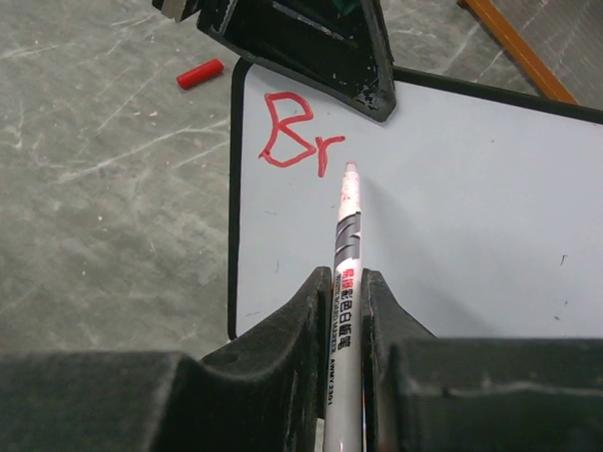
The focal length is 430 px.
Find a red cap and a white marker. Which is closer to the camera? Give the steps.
Red cap: pixel (201, 74), depth ≈ 39.0 cm
White marker: pixel (344, 399), depth ≈ 11.5 cm
Comparison: 11.5 < 39.0
Answer: white marker
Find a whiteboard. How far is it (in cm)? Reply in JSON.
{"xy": [559, 225], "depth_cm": 23.5}
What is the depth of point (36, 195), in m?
0.338
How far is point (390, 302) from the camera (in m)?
0.114
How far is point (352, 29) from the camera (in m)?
0.174
